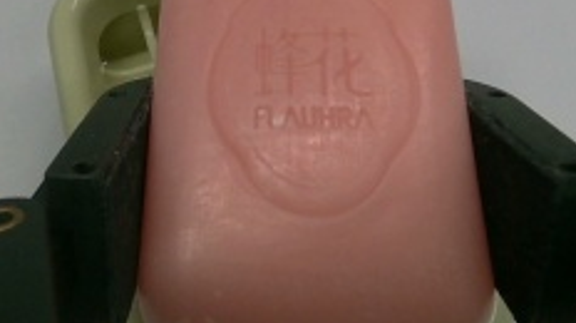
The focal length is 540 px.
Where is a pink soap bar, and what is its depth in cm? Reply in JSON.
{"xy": [314, 229], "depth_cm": 7.1}
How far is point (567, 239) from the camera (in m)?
0.067
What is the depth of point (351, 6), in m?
0.080
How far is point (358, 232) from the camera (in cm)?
7.1
